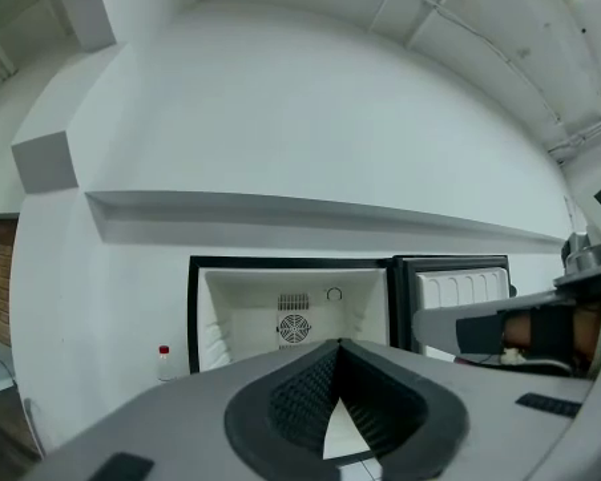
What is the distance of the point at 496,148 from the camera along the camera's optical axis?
1052 millimetres

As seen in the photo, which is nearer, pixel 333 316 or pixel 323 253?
pixel 333 316

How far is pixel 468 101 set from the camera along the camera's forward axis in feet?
3.698

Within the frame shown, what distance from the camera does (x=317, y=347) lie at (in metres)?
0.096

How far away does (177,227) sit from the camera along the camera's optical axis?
2.303 feet

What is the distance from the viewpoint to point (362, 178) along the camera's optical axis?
0.717 metres

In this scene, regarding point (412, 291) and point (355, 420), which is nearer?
point (355, 420)

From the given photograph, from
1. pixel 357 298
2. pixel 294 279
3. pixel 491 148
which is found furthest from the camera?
pixel 491 148

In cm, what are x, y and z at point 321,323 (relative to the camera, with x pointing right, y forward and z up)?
(5.5, 55.1, -24.1)

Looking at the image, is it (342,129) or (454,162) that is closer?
(342,129)

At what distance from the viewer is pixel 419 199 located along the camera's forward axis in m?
0.748

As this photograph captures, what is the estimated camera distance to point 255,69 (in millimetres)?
759

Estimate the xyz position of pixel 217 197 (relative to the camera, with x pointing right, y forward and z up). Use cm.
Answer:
(-27.7, 65.0, 14.2)

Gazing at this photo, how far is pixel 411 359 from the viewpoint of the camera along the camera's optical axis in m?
0.072

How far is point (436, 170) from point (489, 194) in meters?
0.490

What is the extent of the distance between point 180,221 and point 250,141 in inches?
15.17

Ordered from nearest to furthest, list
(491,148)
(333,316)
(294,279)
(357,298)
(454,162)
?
(294,279) → (357,298) → (333,316) → (454,162) → (491,148)

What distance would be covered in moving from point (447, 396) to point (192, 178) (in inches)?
29.00

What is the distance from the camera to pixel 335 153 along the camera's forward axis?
0.721 m

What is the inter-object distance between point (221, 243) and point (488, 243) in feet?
5.028

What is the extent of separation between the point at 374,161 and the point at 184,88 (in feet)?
2.788

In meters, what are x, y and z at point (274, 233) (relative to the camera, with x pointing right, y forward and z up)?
(-0.098, 0.760, 0.028)

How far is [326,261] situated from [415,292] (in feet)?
0.606
